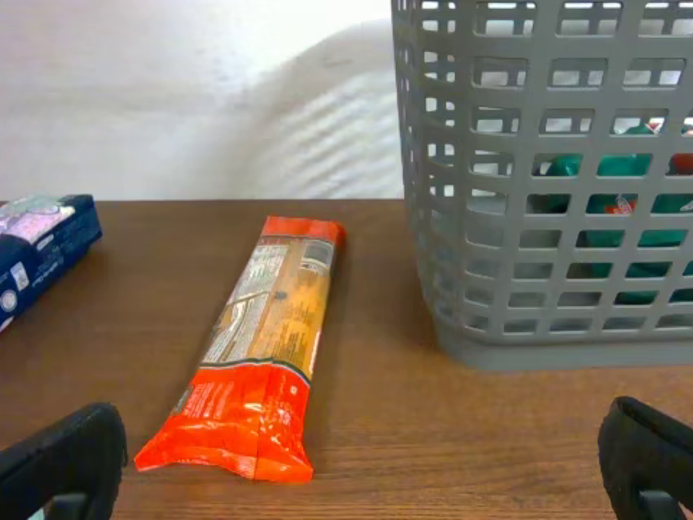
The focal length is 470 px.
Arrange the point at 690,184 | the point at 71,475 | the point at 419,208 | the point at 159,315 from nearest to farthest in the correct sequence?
the point at 71,475, the point at 690,184, the point at 419,208, the point at 159,315

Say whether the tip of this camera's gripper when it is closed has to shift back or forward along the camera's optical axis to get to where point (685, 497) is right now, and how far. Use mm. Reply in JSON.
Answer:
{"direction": "back", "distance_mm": 26}

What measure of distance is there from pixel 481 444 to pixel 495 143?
0.183 metres

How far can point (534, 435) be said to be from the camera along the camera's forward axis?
29.0cm

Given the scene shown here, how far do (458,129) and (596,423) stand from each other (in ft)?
0.700

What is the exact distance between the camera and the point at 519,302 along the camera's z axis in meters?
0.299

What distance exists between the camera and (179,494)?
0.268 meters

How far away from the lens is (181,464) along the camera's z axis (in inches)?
11.22

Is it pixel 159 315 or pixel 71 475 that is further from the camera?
pixel 159 315

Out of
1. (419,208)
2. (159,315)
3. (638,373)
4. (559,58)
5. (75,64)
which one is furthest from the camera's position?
(75,64)

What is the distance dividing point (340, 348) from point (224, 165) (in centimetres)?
34.6

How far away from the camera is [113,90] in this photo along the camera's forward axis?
57.2cm

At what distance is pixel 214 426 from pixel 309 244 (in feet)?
0.692

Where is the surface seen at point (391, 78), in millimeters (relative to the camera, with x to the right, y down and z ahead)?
(54, -213, 548)

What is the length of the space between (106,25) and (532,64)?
1.693 feet

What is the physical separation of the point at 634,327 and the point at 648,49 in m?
0.184

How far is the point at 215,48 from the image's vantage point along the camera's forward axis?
21.33 inches

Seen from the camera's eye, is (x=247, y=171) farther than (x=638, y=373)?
Yes

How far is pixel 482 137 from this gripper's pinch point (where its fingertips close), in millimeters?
170

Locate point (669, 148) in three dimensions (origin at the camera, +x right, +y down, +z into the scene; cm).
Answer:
(15.7, -5.5, 21.8)

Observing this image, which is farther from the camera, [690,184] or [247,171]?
[247,171]

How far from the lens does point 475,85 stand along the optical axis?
0.214 m

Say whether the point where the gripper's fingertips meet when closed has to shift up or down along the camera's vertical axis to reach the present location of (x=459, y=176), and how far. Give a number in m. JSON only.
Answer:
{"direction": "up", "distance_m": 0.078}

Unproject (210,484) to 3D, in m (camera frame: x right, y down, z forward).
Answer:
(-0.078, 0.129, 0.272)

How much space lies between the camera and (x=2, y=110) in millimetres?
592

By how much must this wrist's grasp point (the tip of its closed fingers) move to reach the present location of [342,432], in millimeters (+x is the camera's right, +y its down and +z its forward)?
(-6, 76, 205)

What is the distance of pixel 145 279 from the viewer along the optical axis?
0.468 meters
